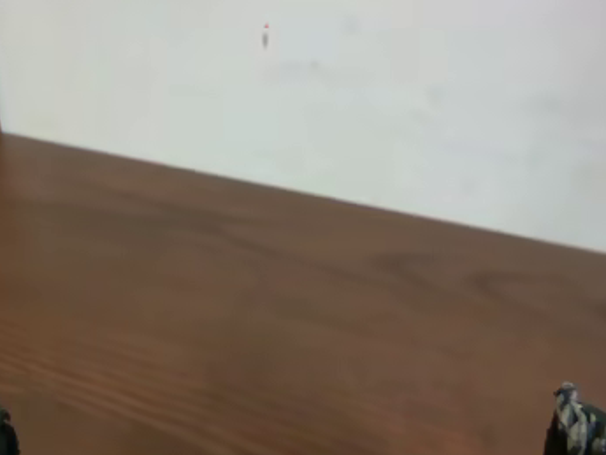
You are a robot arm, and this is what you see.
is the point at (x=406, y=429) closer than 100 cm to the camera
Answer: Yes
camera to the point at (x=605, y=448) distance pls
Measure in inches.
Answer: Roughly 3.3 in.
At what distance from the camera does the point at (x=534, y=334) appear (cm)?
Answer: Somewhere near 49.7 cm.
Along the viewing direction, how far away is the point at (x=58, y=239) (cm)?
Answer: I'd say 55.1 cm.
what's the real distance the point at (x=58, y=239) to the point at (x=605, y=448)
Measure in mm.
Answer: They're about 547 mm apart.
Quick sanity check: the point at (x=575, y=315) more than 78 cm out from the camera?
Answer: No
